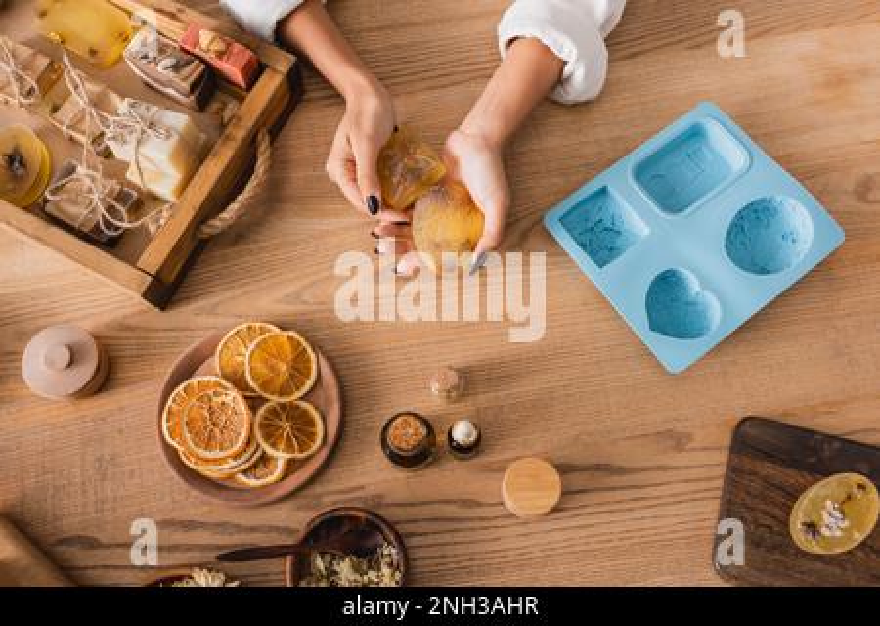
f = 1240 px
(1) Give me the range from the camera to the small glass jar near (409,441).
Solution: Approximately 986 mm.
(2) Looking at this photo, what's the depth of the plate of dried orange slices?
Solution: Approximately 984 mm.
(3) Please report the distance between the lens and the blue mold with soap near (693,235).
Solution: About 1026 mm.
